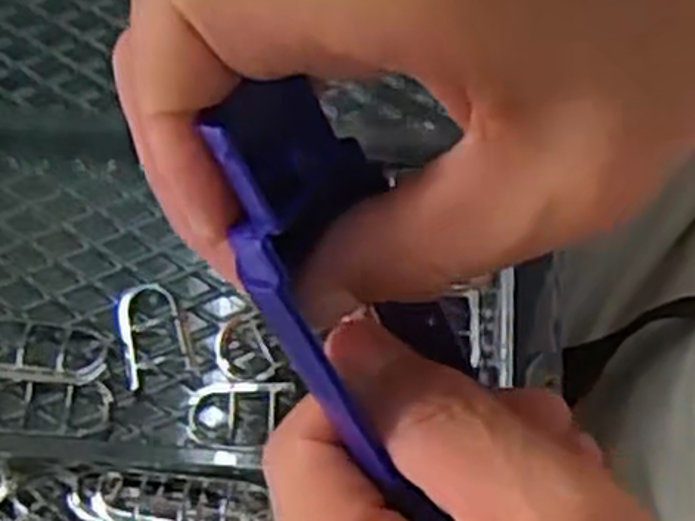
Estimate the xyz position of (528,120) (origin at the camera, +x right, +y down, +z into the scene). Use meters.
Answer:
(0.032, -0.025, 0.195)

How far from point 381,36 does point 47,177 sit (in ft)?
0.674

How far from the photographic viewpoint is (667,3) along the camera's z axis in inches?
7.53

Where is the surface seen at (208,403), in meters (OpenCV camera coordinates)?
(-0.044, 0.045, 0.335)

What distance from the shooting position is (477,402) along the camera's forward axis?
0.216 m

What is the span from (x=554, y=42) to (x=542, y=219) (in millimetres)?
33

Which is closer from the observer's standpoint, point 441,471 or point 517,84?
point 517,84

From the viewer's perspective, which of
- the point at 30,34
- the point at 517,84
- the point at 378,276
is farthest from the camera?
the point at 30,34

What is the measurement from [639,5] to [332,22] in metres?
0.053

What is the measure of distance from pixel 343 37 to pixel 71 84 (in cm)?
21.1

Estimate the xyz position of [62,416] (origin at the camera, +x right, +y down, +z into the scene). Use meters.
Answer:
(-0.090, 0.049, 0.334)

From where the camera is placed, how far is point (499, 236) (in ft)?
0.670

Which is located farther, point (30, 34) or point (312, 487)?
point (30, 34)

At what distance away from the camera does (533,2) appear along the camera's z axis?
182mm

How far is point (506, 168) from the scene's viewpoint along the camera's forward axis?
0.199m

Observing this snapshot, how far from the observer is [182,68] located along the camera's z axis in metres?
0.190

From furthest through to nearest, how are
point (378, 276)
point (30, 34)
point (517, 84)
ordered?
1. point (30, 34)
2. point (378, 276)
3. point (517, 84)

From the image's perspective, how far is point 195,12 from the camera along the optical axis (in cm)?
18.4

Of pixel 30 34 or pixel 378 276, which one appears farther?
pixel 30 34

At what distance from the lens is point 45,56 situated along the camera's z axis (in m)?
0.375

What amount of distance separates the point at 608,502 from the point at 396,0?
0.100 meters

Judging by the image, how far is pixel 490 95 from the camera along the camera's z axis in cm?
19.1
